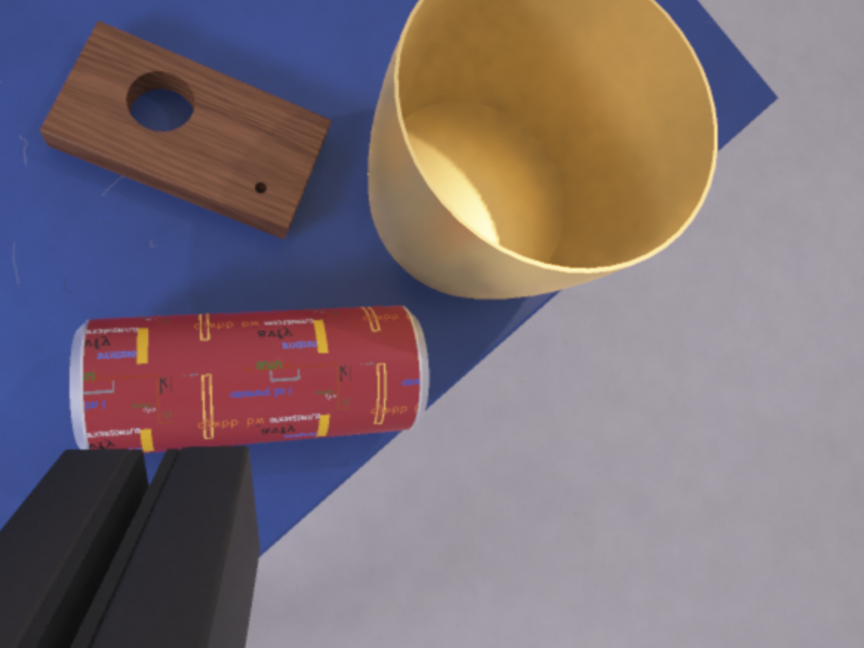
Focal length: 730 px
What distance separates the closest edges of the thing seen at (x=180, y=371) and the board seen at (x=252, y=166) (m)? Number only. 0.04
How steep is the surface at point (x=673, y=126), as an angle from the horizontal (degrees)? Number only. 87
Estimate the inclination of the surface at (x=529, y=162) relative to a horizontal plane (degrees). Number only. 0
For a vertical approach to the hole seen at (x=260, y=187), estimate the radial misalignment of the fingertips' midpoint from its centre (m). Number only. 0.13
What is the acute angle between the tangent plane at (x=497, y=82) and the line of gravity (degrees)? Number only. 11
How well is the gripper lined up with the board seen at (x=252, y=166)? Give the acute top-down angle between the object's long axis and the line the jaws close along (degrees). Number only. 20
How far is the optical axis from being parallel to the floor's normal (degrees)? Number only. 20
